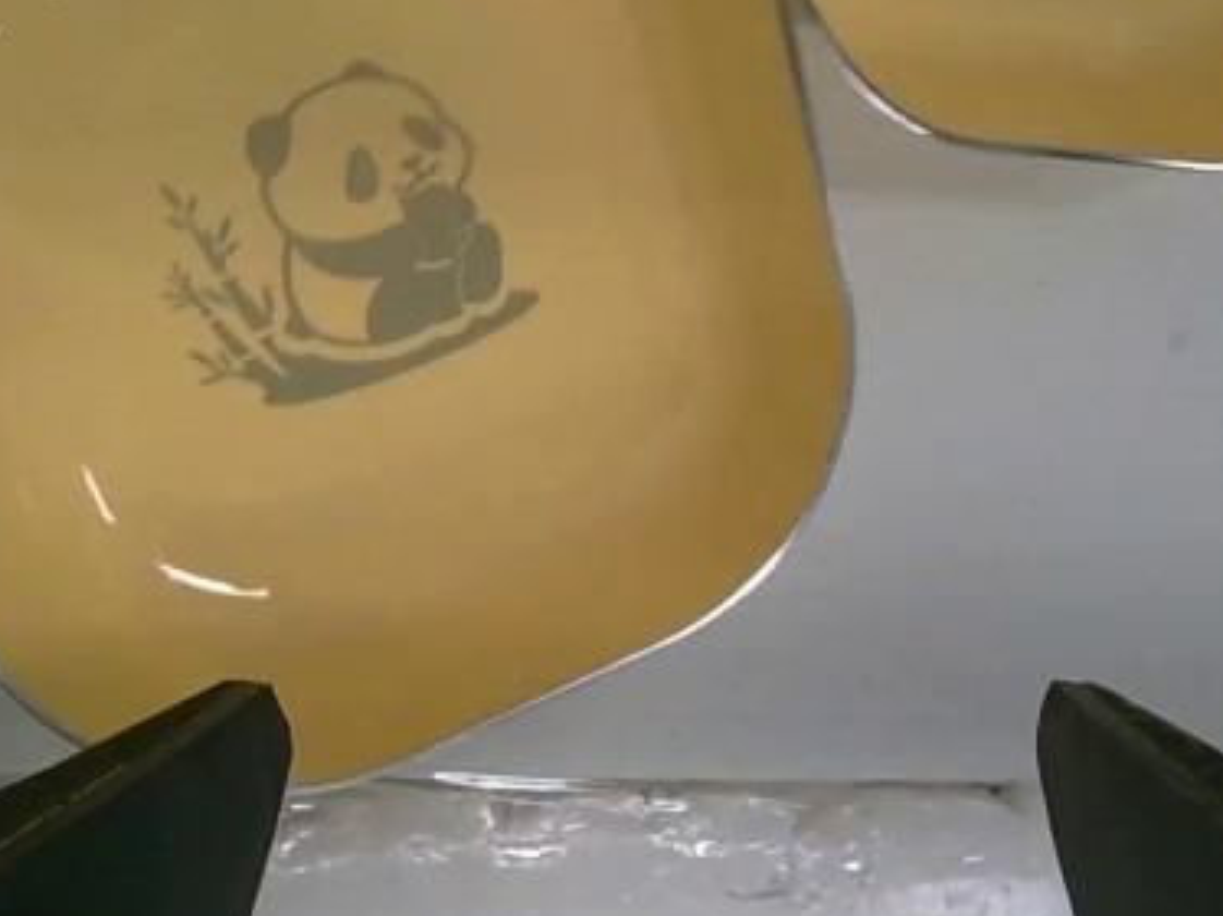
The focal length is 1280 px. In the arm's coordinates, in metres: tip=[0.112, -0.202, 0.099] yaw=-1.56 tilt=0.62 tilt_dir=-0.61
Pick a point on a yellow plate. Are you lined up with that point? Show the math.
Yellow plate: at (279, 201)
Where the gripper would land if lowered vertically: (470, 462)
Offset right in the picture ≈ -0.027 m
Offset up in the picture ≈ 0.047 m
Picture right, in the arm's axes = (cos(yaw), sin(yaw)) = (cos(-1.56), sin(-1.56)) = (0.011, -1.000)
Picture up, in the arm's axes = (-sin(yaw), cos(yaw)) = (1.000, 0.011)
Move = offset right · picture right + offset up · picture up = -0.027 · (0.011, -1.000) + 0.047 · (1.000, 0.011) = (0.047, 0.028) m
New position = tip + move = (0.112, -0.202) + (0.047, 0.028) = (0.159, -0.174) m
Distance to move = √(0.047² + 0.028²) = 0.055 m
Lined up (within 0.02 m)? 0.055 ≥ 0.02, so no
